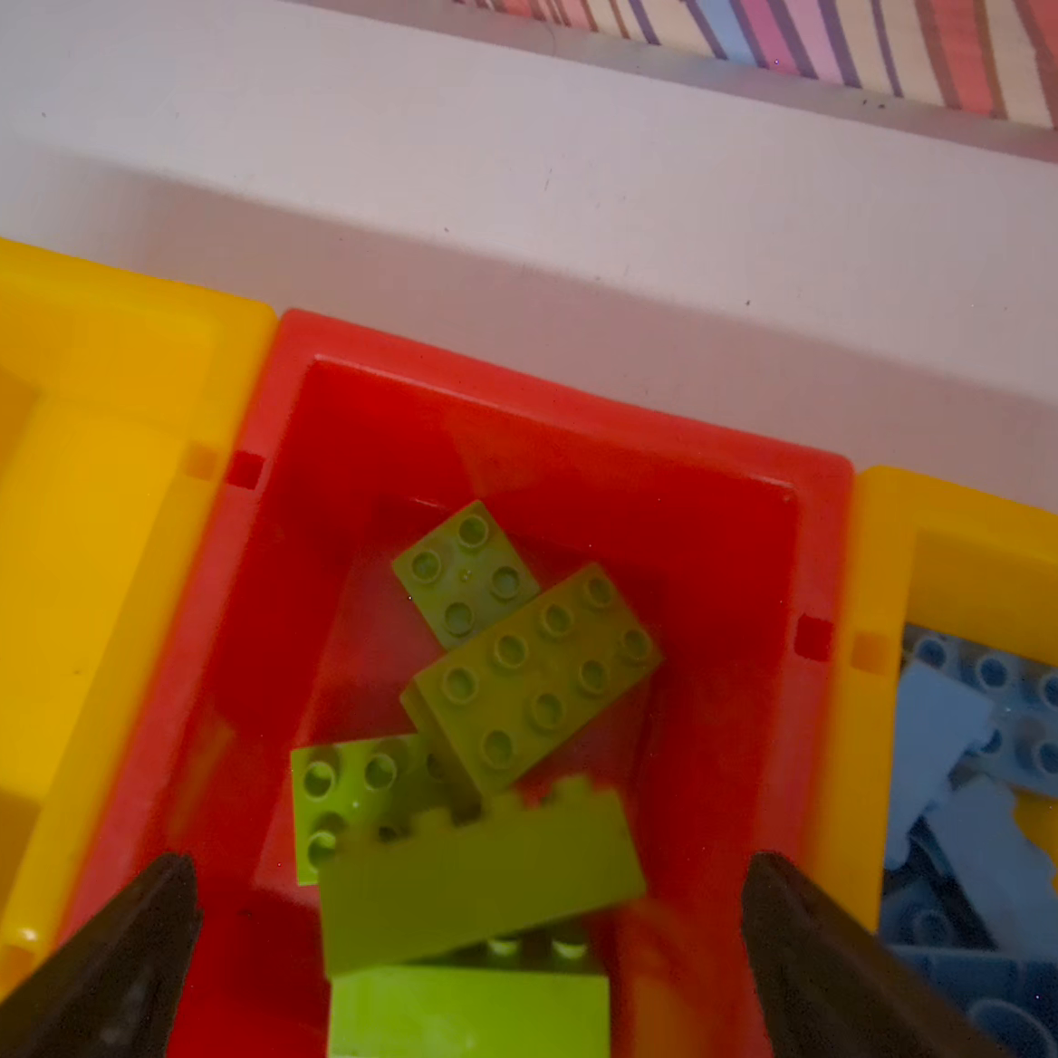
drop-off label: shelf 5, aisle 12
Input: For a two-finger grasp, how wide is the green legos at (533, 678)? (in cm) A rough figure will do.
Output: About 3 cm.
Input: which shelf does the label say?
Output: The label says shelf 5.
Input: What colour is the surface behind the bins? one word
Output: White
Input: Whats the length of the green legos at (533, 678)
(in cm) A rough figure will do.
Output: About 6 cm.
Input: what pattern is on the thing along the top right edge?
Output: multicoloured stripes
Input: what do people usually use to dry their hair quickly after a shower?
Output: a hair dryer
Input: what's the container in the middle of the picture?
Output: It's a red plastic bin.
